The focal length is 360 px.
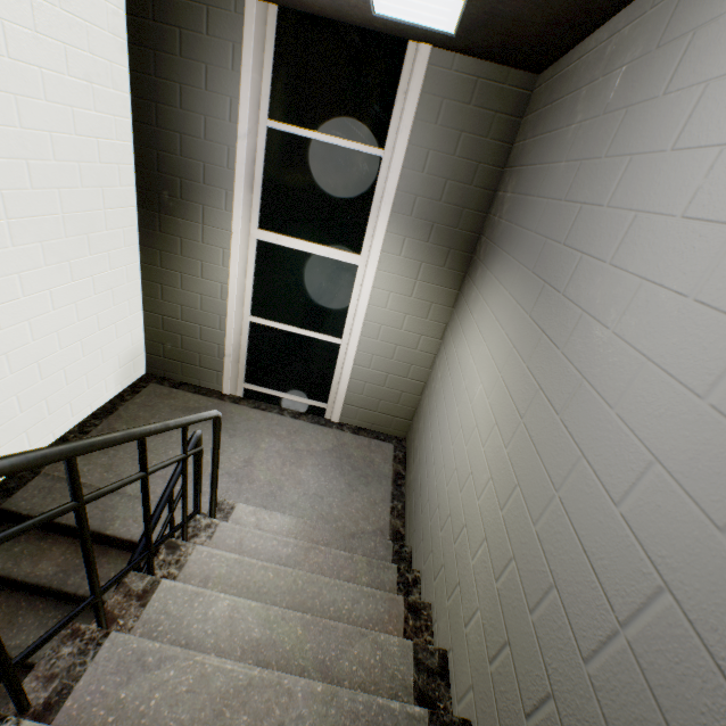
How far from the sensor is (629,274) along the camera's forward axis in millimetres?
1092

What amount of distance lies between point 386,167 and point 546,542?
2944 millimetres

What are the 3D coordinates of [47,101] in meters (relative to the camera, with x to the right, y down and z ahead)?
(-1.96, -1.62, 2.26)

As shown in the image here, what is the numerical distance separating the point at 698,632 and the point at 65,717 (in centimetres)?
169

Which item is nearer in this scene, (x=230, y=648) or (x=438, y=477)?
(x=230, y=648)

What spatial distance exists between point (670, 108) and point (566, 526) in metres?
1.30

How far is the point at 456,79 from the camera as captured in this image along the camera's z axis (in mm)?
2621

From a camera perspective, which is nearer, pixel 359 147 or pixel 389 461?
pixel 359 147

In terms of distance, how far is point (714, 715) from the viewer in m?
0.61

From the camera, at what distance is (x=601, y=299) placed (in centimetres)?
120

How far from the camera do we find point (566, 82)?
2.01 meters

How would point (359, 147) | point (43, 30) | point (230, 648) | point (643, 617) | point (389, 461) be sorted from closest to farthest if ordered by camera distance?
point (643, 617)
point (230, 648)
point (43, 30)
point (359, 147)
point (389, 461)

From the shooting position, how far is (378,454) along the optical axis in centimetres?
377

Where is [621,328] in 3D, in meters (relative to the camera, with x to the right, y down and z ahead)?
(0.76, -0.10, 1.07)

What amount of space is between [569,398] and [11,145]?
3.21m

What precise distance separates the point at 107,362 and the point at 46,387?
0.64m

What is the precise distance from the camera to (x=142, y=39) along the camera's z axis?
107 inches

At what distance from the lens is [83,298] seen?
2940 mm

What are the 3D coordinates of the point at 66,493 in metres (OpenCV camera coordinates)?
(-2.15, 0.95, 2.64)

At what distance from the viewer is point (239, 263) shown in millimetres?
3410

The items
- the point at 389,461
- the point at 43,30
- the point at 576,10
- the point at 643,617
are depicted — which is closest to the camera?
the point at 643,617

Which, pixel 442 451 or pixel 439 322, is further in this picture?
pixel 439 322

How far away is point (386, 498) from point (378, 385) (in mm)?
1137
